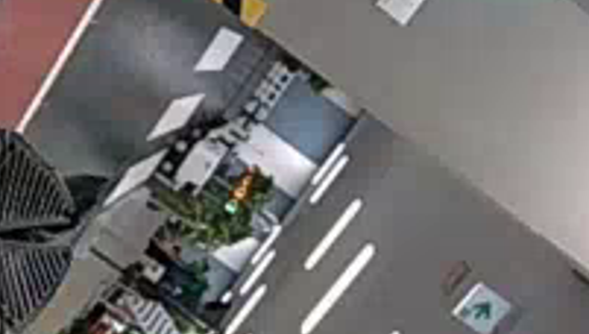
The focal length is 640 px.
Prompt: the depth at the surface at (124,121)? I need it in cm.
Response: 548.7cm.

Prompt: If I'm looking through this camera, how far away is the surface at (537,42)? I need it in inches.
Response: 88.2in.

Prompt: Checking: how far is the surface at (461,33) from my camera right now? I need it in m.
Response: 2.244m.

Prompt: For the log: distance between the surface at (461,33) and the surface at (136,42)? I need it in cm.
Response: 270.3cm.

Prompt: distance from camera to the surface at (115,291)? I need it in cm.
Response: 1167.7cm.

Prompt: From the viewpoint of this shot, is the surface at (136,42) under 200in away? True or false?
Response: True.

